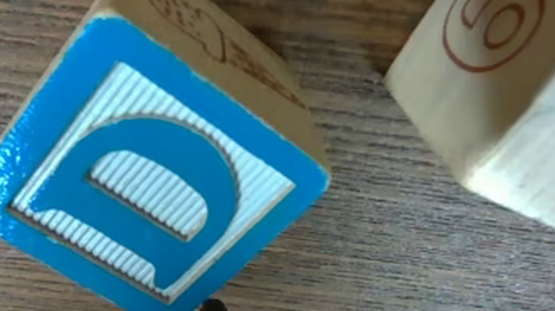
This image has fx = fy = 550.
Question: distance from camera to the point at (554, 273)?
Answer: About 11 centimetres

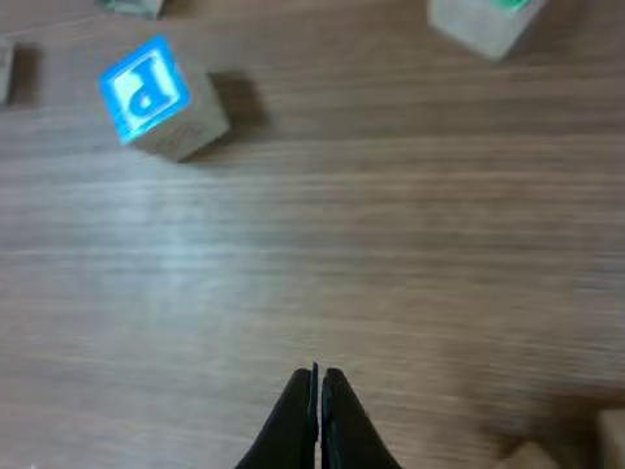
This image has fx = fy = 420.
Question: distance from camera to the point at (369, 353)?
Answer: About 15 centimetres

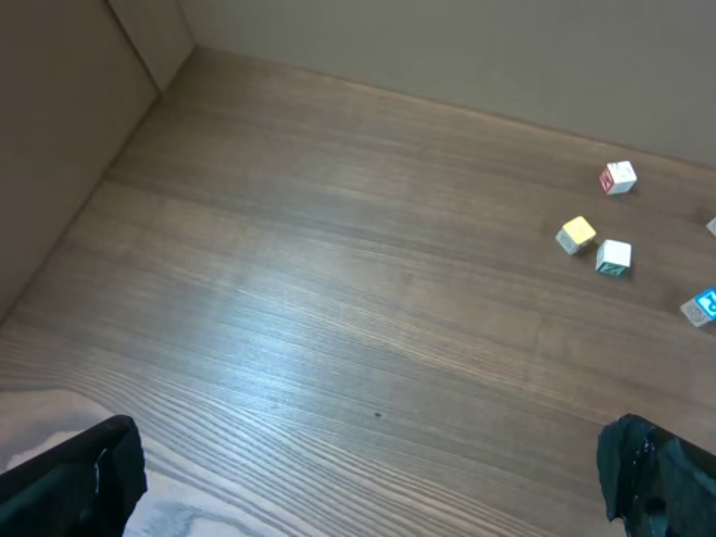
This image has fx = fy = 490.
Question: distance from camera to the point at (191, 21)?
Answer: About 77 centimetres

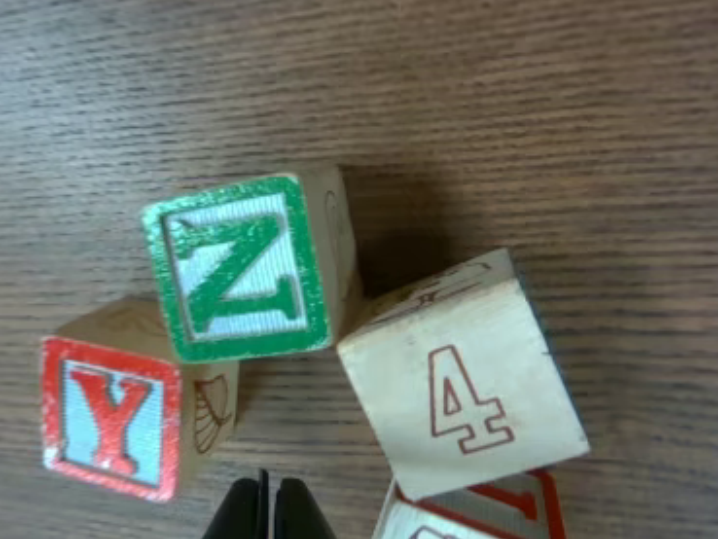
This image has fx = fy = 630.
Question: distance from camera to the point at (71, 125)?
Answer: About 14 centimetres

